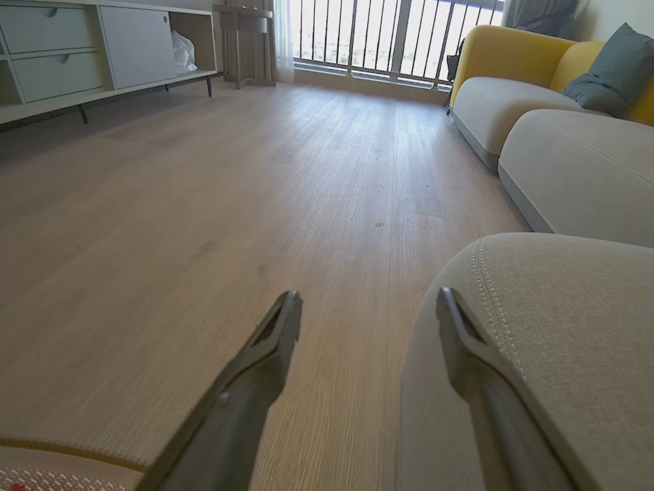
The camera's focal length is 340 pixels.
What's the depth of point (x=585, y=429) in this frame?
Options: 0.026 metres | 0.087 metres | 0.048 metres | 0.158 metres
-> 0.158 metres
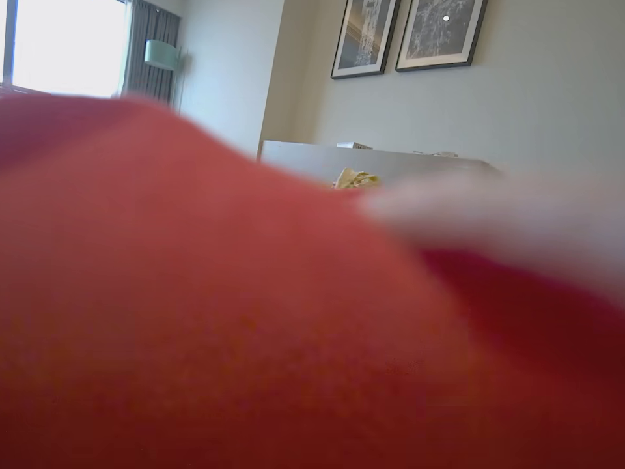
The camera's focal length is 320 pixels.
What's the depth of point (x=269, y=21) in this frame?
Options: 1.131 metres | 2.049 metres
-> 2.049 metres
